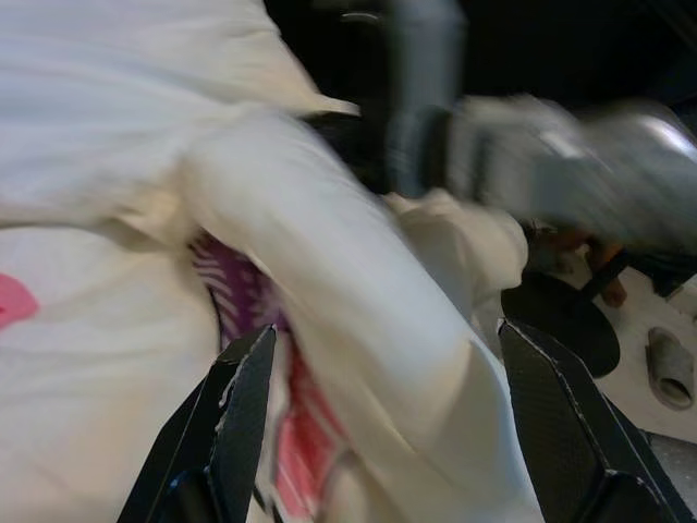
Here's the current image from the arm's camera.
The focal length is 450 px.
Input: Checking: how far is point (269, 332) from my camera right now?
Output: 0.109 m
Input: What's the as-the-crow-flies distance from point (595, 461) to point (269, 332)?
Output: 0.072 m
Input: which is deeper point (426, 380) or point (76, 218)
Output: point (76, 218)
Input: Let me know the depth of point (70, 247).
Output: 0.222 m
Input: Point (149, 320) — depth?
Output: 0.202 m
